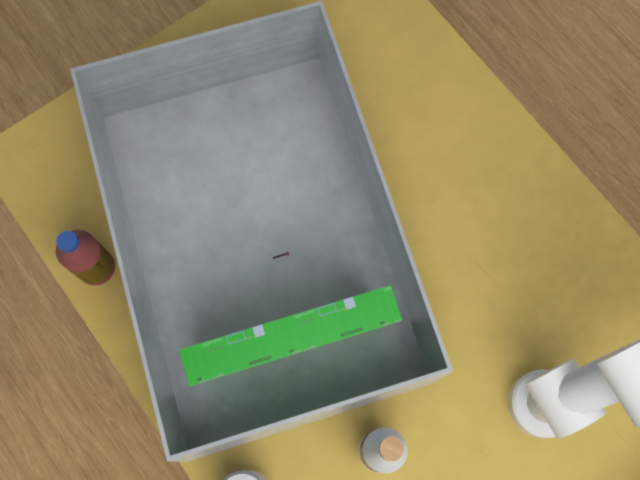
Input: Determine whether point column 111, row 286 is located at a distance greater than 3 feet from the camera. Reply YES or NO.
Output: YES
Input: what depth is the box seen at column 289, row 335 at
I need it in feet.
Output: about 3.4 feet
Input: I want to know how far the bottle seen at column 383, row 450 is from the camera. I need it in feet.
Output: about 3.2 feet
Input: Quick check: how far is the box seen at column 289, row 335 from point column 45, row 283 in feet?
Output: about 4.4 feet
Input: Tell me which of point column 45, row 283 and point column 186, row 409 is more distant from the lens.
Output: point column 45, row 283
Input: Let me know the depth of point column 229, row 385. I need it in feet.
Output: about 4.0 feet
